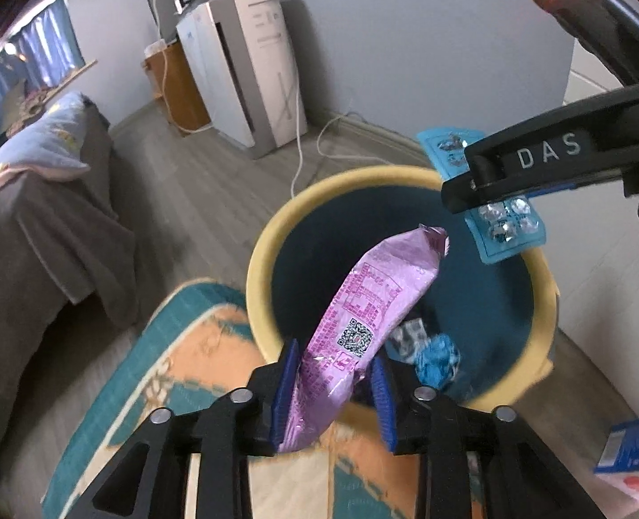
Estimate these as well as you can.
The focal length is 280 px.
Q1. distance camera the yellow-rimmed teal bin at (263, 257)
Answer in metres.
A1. 0.221 m

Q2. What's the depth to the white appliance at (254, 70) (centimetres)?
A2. 64.4 cm

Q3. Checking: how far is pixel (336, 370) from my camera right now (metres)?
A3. 0.101 m

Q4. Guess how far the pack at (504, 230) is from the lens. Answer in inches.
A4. 5.0 in

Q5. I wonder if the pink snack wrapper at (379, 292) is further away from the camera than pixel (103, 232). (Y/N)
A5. N

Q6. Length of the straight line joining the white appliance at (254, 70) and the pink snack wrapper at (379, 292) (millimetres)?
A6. 810 mm

